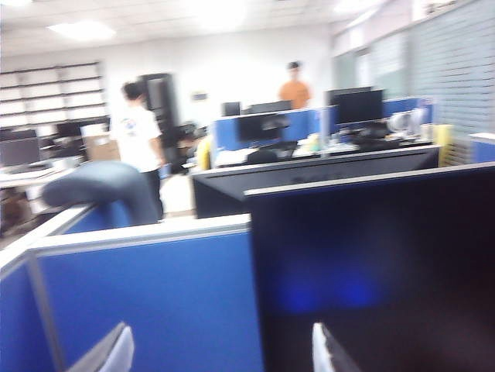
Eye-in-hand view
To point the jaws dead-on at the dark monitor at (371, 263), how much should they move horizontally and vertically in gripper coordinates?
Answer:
right by 16.6 centimetres / down by 24.4 centimetres
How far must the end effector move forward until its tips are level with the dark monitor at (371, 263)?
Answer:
30.5 centimetres
